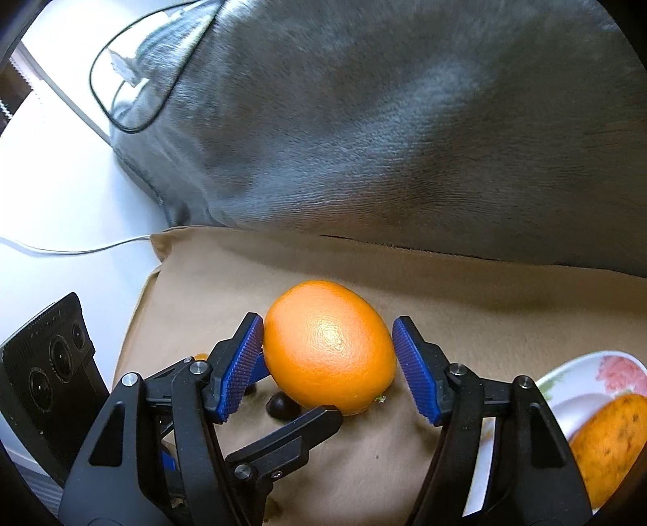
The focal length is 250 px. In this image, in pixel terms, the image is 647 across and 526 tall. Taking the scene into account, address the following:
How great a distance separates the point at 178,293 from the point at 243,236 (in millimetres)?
131

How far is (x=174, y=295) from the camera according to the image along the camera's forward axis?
11.43 inches

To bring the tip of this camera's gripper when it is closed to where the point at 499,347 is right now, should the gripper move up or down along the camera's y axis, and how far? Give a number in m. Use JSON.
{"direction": "down", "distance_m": 0.020}

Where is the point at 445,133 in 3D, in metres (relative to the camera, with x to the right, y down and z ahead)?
(0.040, -0.041, 0.069)

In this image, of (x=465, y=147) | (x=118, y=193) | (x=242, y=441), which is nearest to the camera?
(x=465, y=147)

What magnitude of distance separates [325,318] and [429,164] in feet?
0.25

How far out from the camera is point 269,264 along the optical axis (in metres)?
0.23

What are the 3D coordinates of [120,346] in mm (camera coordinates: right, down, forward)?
(-344, 153, 291)

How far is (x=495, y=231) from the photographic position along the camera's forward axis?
0.10m

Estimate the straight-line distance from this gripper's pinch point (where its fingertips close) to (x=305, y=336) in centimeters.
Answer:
2.5

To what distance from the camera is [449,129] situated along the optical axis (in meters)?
0.07

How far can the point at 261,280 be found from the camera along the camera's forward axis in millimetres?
228

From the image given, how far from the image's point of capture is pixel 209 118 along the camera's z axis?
4.52 inches

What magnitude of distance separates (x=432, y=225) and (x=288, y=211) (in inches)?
3.23

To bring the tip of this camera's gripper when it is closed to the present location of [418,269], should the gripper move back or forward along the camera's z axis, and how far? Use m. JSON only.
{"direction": "forward", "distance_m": 0.030}

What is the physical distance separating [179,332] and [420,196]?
0.957 feet

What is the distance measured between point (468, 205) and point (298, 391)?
0.11 m

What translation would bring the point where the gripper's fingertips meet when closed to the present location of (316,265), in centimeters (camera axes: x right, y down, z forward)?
(-0.8, -2.8, 7.7)

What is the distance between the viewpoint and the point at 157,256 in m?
0.34

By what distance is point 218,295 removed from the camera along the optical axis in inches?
9.75

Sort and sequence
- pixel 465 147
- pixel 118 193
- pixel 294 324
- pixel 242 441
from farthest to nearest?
1. pixel 118 193
2. pixel 242 441
3. pixel 294 324
4. pixel 465 147

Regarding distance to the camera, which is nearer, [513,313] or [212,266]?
[513,313]

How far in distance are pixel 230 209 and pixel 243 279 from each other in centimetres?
8.4

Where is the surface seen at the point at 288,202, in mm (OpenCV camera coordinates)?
(-21, -31, 141)

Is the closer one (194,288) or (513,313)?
(513,313)

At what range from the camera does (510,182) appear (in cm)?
7.1

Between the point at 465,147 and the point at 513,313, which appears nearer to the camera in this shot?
the point at 465,147
